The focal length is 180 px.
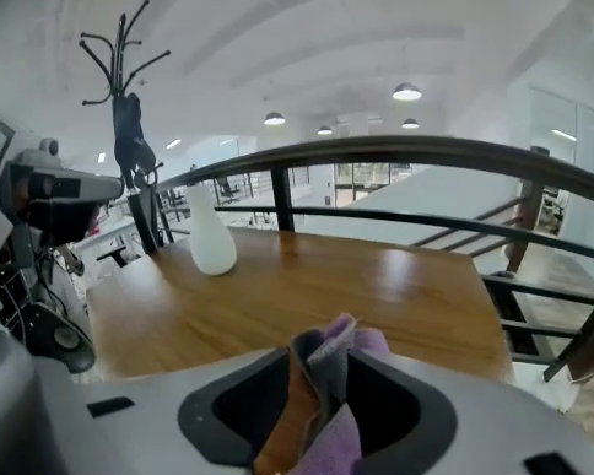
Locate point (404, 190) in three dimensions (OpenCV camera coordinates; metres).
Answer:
(1.105, -0.514, 1.747)

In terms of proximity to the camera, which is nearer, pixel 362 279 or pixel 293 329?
pixel 293 329

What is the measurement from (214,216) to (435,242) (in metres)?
2.05

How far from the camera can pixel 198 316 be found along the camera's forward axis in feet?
0.95

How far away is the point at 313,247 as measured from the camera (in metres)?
0.50

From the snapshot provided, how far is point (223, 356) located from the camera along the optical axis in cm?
20.8

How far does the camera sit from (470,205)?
55.50 inches

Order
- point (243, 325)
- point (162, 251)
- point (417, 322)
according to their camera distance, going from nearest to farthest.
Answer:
1. point (417, 322)
2. point (243, 325)
3. point (162, 251)

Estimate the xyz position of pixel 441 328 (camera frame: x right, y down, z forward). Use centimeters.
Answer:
(20.2, 12.3, 19.5)

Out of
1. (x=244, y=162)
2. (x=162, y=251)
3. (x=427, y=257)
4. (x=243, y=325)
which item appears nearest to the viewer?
(x=243, y=325)

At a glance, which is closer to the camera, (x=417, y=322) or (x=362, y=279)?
(x=417, y=322)

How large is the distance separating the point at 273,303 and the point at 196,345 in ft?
0.45

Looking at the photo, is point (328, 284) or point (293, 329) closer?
point (293, 329)

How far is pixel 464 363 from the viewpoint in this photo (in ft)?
0.45

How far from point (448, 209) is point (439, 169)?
1.338 feet

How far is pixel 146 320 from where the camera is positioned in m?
0.28

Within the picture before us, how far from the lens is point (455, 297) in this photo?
242mm

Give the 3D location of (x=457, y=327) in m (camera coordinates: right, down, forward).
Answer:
(0.228, 0.122, 0.188)

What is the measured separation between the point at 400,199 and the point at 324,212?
151.7 centimetres

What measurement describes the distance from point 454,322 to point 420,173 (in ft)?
6.33

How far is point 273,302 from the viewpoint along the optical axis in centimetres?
30.7

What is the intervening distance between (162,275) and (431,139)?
2.613 feet

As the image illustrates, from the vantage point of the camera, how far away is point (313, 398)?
0.14 metres
